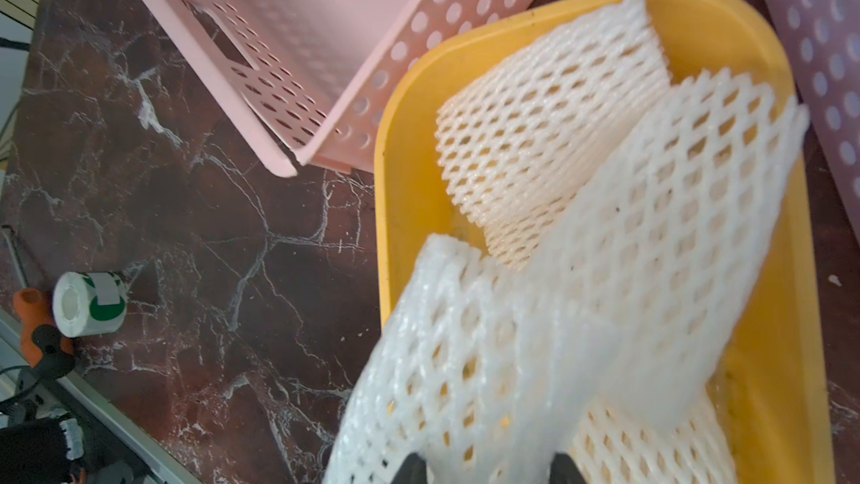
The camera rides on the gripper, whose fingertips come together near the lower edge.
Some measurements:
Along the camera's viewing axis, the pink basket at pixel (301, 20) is twenty-eight centimetres out.
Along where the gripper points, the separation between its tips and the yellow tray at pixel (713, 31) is ten centimetres.
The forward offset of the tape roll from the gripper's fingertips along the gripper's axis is twenty-one centimetres.
